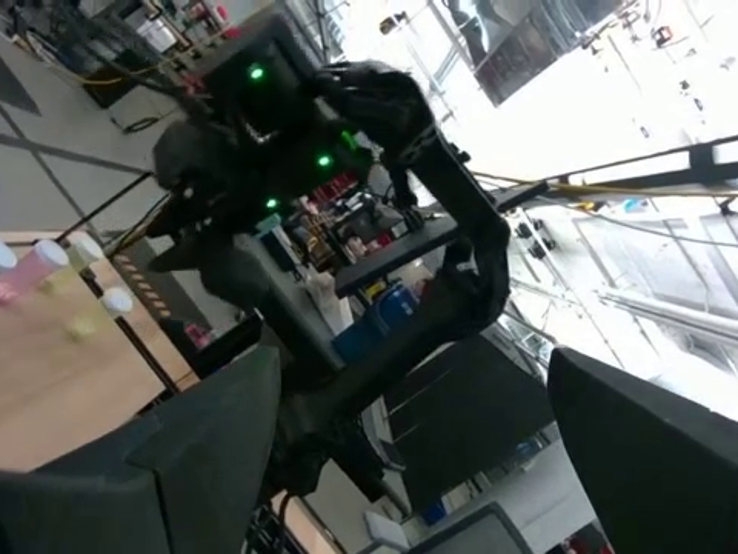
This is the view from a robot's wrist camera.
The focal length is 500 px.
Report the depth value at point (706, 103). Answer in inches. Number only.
103.4
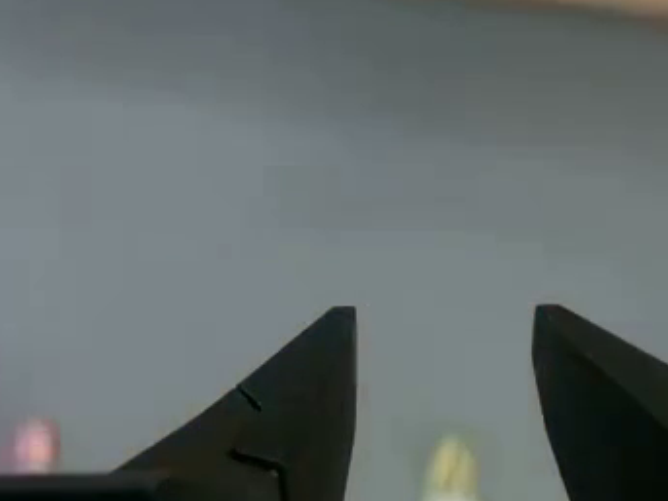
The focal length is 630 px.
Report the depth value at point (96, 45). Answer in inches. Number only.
11.1
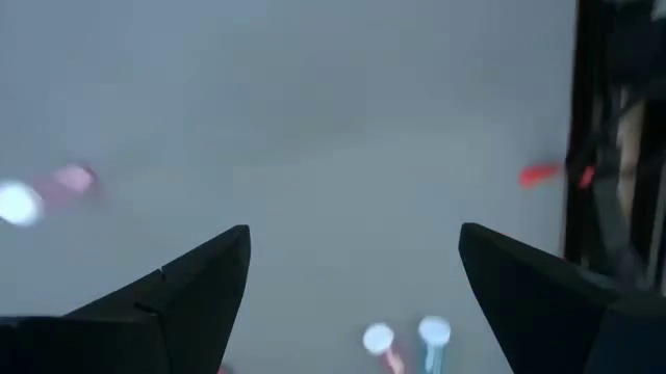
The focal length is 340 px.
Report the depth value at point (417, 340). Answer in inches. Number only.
12.4
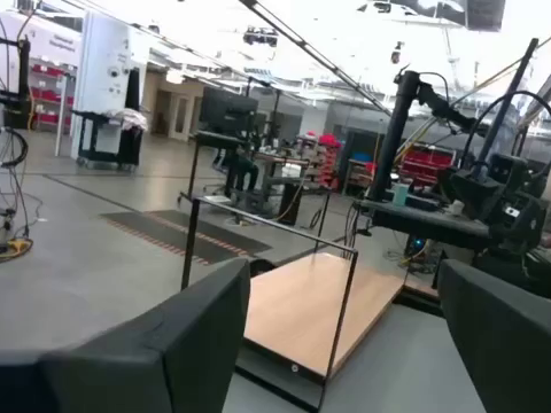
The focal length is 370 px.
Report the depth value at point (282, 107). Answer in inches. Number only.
177.4
